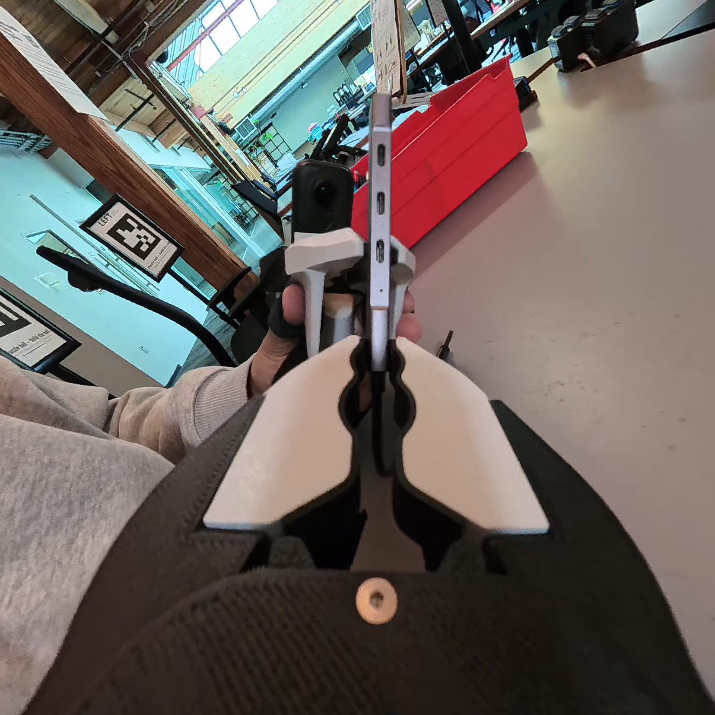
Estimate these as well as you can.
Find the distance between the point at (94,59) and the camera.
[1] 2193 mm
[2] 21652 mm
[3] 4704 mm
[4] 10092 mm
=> 3
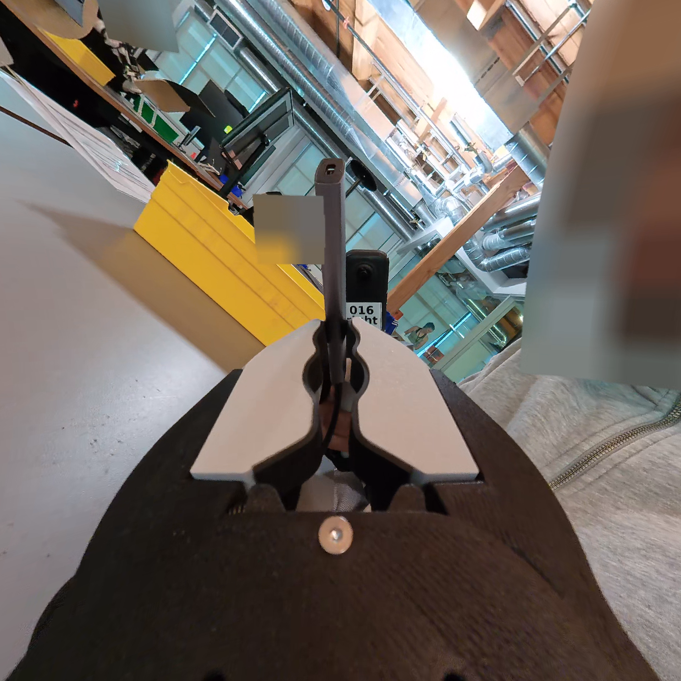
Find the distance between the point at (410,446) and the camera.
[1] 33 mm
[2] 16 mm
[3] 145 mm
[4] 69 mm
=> 4
